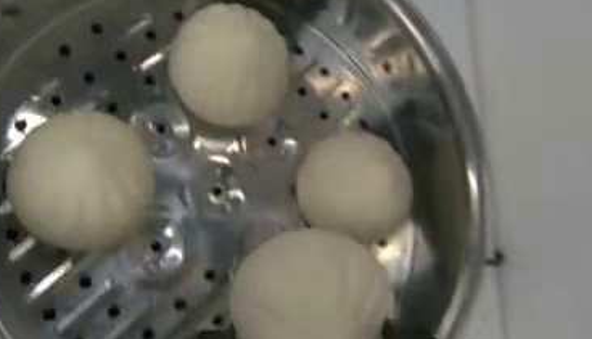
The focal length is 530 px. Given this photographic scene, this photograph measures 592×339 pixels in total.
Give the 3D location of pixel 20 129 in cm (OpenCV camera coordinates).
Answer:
(-15.9, -2.3, 30.5)

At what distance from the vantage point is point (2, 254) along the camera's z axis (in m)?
0.28

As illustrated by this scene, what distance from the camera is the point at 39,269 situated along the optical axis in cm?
28.3

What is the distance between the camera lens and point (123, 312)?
0.954ft

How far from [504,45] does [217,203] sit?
1.430ft

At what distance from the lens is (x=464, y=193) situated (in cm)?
32.1

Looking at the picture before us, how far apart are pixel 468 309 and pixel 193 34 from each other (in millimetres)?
227

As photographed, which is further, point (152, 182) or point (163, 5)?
point (163, 5)

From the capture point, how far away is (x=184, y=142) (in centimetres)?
33.3

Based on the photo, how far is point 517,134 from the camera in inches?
23.06

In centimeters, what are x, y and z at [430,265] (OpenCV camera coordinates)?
(8.3, 6.0, 32.7)

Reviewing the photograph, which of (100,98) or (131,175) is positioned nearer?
(131,175)

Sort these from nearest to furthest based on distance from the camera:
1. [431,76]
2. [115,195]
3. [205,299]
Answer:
[115,195], [205,299], [431,76]

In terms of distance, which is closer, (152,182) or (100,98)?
(152,182)

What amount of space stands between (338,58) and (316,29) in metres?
0.03

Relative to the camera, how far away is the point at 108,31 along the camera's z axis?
0.34 m

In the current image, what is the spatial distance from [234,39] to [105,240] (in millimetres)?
139

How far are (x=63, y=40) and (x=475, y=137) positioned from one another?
0.843ft

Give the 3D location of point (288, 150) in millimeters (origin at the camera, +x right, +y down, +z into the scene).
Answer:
(-5, -12, 351)

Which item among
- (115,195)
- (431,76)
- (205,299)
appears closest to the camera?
(115,195)

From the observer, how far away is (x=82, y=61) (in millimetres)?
329

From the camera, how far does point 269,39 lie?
33.4cm
